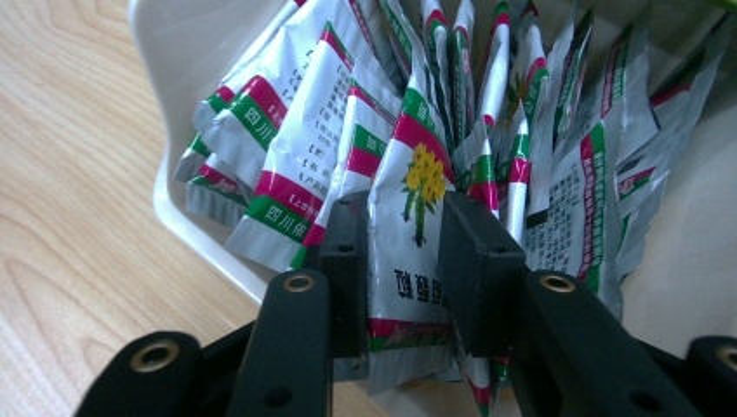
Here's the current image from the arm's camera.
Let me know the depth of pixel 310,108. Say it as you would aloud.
Four inches
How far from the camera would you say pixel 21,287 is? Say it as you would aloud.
Six inches
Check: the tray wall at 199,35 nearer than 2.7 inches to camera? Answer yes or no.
No
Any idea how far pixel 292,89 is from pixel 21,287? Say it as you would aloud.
Six inches
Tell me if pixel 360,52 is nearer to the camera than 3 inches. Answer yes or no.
No
